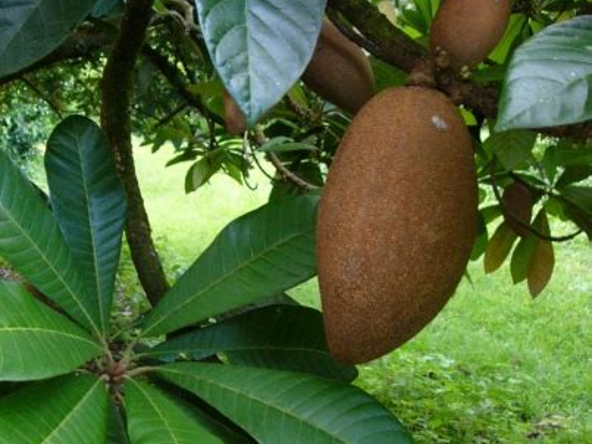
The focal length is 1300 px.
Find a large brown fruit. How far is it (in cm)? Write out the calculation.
Pixel: (394, 222)
Edges: (362, 360), (423, 90)
Apparent span = √((423 - 362)² + (360 - 90)²) = 277 px
True span ≈ 17.7 cm
Depth = focal length × true span / apparent span = 1300 × 17.7 / 277 = 83.1 cm
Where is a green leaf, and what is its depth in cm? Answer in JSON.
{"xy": [316, 431], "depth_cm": 90.9}
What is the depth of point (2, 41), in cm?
88.3
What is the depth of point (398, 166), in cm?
82.3
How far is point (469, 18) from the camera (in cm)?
86.8
